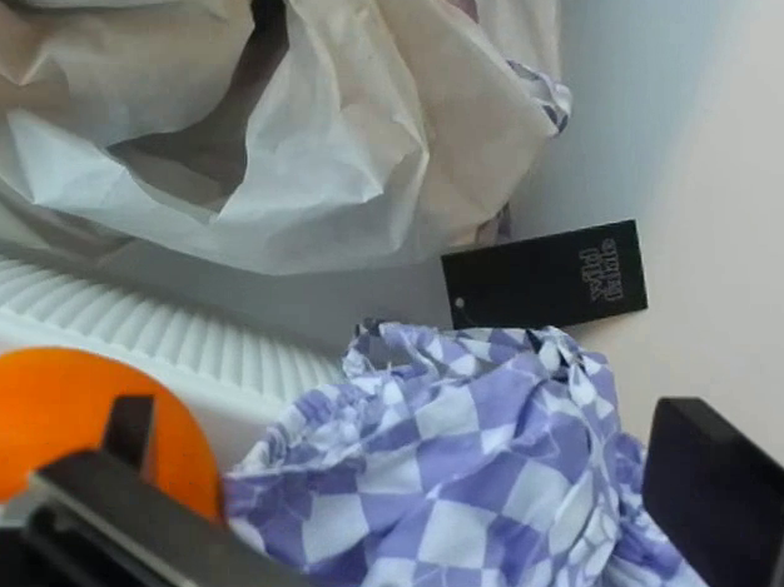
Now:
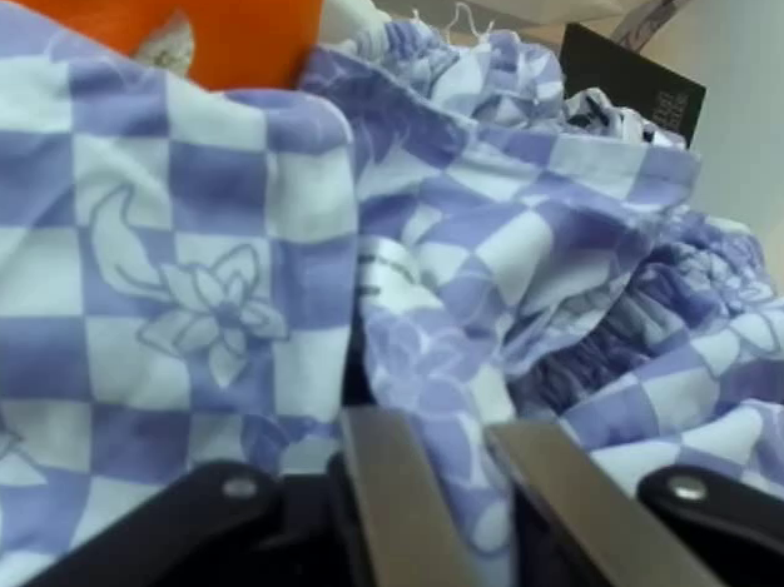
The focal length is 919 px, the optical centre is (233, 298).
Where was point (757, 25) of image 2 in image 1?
[619, 143]
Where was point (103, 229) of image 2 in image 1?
out of view
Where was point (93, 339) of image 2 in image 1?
out of view
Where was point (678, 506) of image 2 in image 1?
on the gripper
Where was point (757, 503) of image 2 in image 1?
on the gripper
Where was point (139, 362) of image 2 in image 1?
out of view
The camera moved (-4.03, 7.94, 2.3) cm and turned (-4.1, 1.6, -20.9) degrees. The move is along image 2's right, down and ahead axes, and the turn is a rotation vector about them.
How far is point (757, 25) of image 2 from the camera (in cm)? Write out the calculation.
Same point in image 1: (619, 143)
Lens distortion: small
Without the rotation = (619, 143) rotated by (4.1, -1.6, 20.9) degrees = (634, 222)
Shift in y = 222 - 25 = 197 px
Pixels from centre = 222 - 298 = -76 px
Depth = (focal length · move down - pixels from centre · move ahead) / shift = (919 · 7.94 - (-76) · 2.3) / 197 = (7296.86 - (-174.8)) / 197 = 7471.66 / 197 = 37.9 cm
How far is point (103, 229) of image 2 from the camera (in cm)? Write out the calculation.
Same point in image 1: out of view, so can't triangulate
Depth by eye ≈ 13.8 cm
